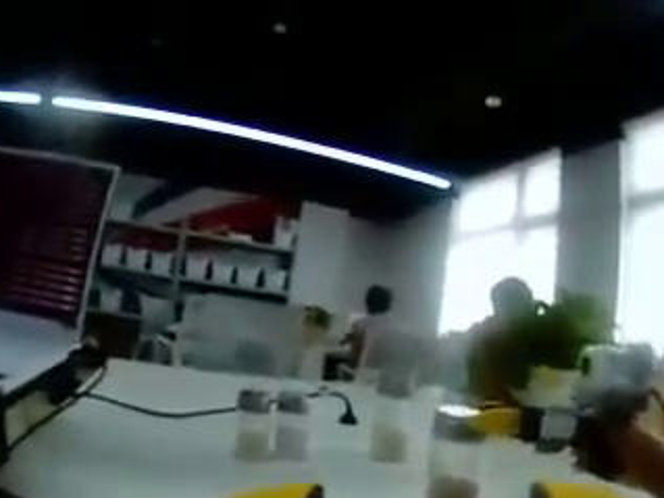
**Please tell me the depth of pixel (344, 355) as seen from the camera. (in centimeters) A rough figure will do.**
324 cm.

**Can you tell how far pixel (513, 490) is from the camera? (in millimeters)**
456 mm.

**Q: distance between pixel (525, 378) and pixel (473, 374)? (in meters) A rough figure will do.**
0.19 m.

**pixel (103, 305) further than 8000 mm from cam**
Nope.

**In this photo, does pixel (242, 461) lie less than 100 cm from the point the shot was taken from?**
Yep.

